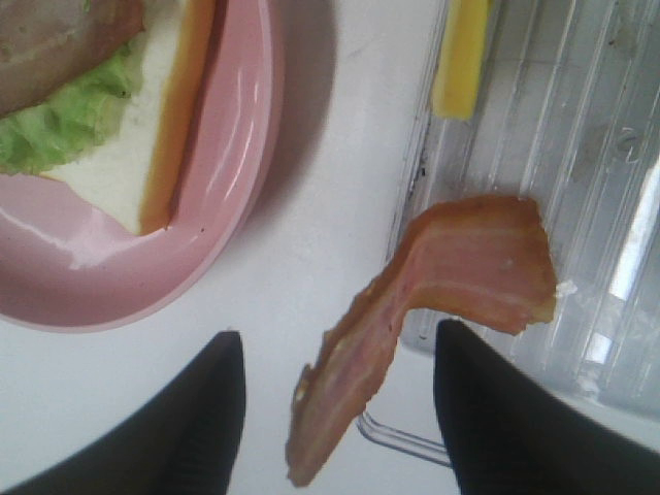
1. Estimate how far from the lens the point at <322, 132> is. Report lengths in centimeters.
approximately 19.5 centimeters
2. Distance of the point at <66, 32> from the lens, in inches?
approximately 6.9 inches
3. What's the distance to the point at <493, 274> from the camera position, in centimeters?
approximately 17.6 centimeters
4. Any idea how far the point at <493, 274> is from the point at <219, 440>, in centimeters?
approximately 11.2 centimeters
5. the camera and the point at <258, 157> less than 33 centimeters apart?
yes
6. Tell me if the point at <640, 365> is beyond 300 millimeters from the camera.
no
